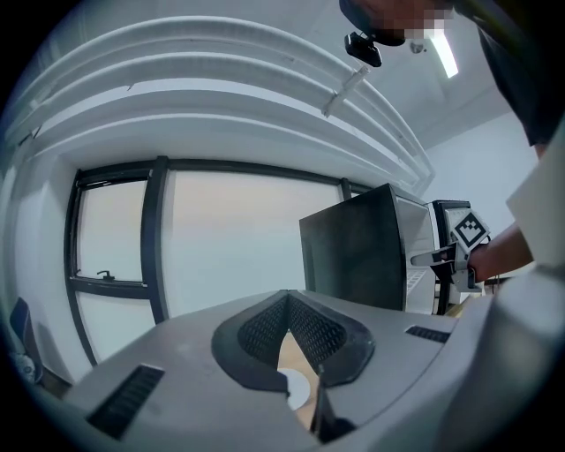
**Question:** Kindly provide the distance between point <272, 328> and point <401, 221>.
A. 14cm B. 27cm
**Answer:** B.

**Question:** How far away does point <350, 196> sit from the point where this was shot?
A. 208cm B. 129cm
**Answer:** B.

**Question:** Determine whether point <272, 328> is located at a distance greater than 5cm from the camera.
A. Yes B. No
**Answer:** A.

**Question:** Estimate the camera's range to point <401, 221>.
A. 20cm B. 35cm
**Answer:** A.

